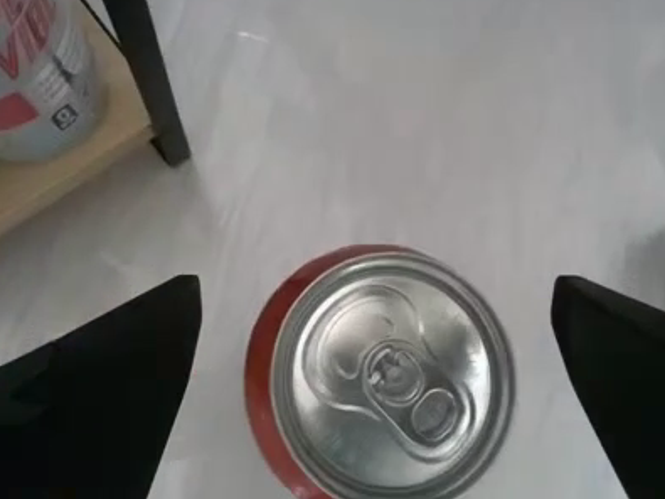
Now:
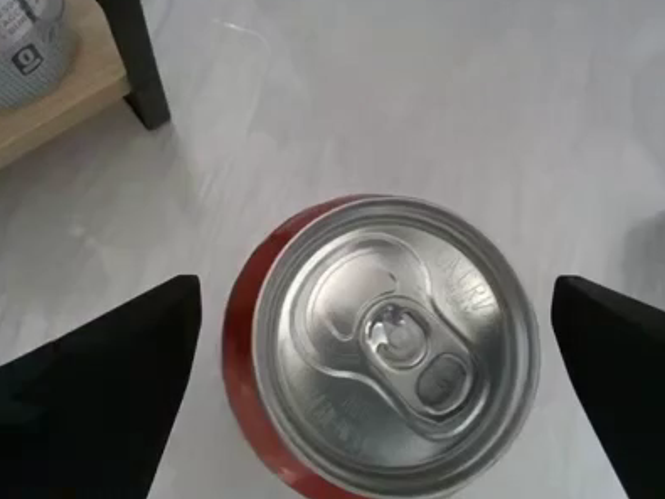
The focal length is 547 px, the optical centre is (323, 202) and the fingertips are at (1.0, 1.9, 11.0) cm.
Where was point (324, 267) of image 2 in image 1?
[331, 313]
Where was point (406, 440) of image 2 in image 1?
[404, 464]
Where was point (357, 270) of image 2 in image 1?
[360, 317]
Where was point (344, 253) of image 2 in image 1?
[349, 301]
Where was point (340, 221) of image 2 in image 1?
[346, 273]
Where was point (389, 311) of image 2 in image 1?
[387, 353]
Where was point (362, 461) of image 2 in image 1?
[366, 482]
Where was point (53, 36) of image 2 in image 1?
[86, 93]
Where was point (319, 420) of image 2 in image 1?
[328, 448]
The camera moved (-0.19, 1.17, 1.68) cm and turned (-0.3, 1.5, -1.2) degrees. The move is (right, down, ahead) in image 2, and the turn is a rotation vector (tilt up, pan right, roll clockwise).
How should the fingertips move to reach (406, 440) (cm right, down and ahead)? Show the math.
In image 1: (404, 464)
Lens distortion: small
Corrected for the turn = (404, 464) rotated by (0.3, -1.5, 1.2) degrees = (384, 461)
Disparity in x = 384 - 406 = -22 px
Pixels from centre = 384 - 323 = 61 px
Depth = (focal length * move right - pixels from centre * move ahead) / disparity = (547 * (-0.19) - 61 * 1.68) / (-22) = (-103.93 - 102.48) / (-22) = -206.41 / (-22) = 9.4 cm
Right of the camera = (x - centre x) * depth / focal length = (406 - 323) * 9.4 / 547 = 1.4 cm
Down from the camera = (y - centre y) * depth / focal length = (440 - 202) * 9.4 / 547 = 4.1 cm
Offset = (right, down, depth) - fingertips = (1.4, 4.1, 9.4) - (1.0, 1.9, 11.0) = (0.4, 2.2, -1.6) cm
Would closing now pinch that exact spot? maybe
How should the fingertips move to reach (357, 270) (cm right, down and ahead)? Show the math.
In image 1: (360, 317)
Lens distortion: small
Corrected for the turn = (360, 317) rotated by (0.3, -1.5, 1.2) degrees = (343, 314)
Disparity in y = 314 - 270 = 44 px
Pixels from centre = 314 - 202 = 112 px
Depth = (focal length * move down - pixels from centre * move ahead) / disparity = (547 * 1.17 - 112 * 1.68) / 44 = (639.99 - 188.16) / 44 = 451.83 / 44 = 10.3 cm
Right of the camera = (x - centre x) * depth / focal length = (357 - 323) * 10.3 / 547 = 0.6 cm
Down from the camera = (y - centre y) * depth / focal length = (270 - 202) * 10.3 / 547 = 1.3 cm
Offset = (right, down, depth) - fingertips = (0.6, 1.3, 10.3) - (1.0, 1.9, 11.0) = (-0.4, -0.6, -0.7) cm
Would closing now pinch that exact spot? yes
